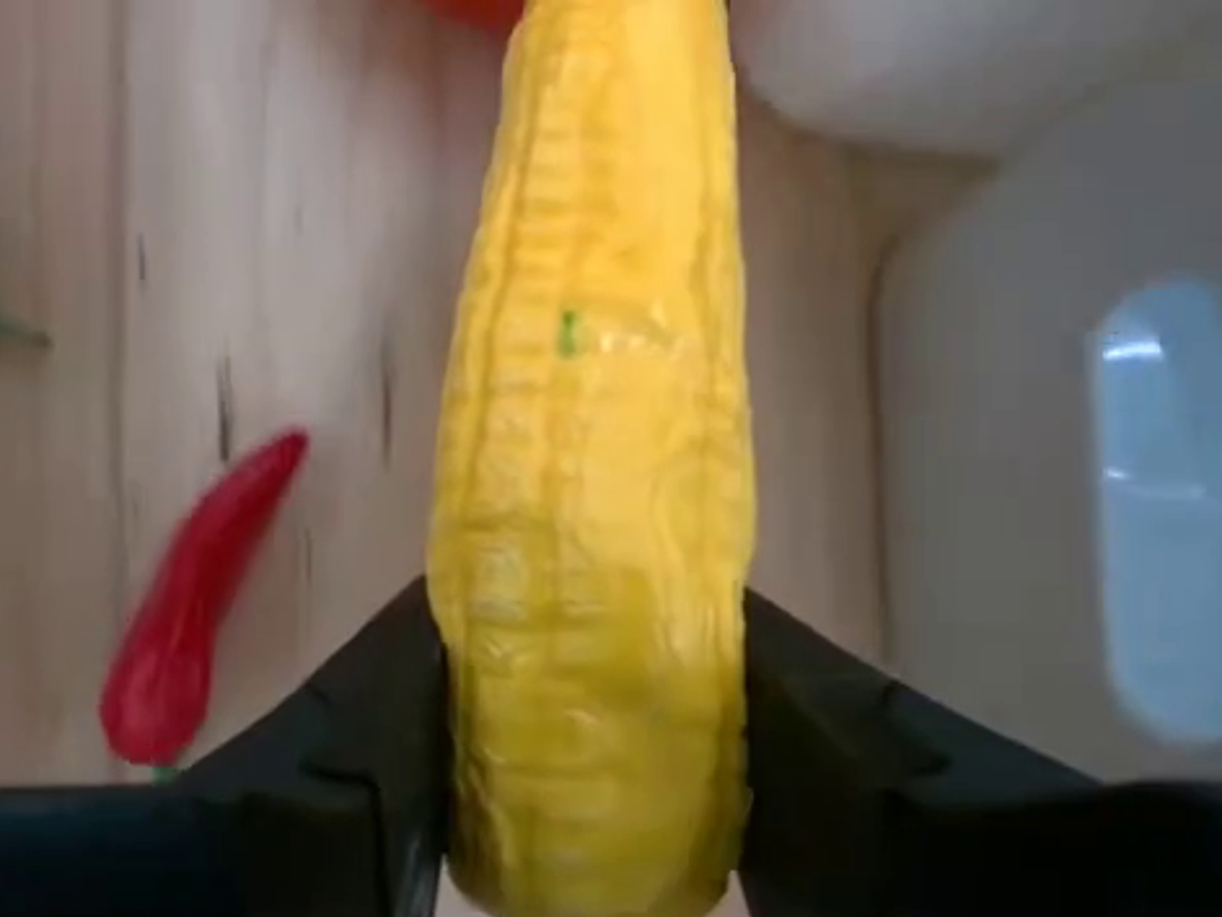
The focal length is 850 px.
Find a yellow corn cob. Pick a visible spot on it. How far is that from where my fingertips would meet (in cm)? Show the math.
Where the fingertips would meet: pixel (574, 614), depth ≈ 10.9 cm
Yellow corn cob: pixel (591, 441), depth ≈ 8.1 cm
Forward = object depth − fingertip depth = 8.1 − 10.9 = -2.8 cm
Right of the fingertips ≈ -0.1 cm
Down from the fingertips ≈ -2.1 cm
Total distance = √(forward² + right² + down²) = √((-2.8)² + (-0.1)² + (-2.1)²) = 3.5 cm
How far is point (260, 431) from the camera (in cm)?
13.8
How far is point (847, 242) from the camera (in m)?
0.169
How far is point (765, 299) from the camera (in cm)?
16.3
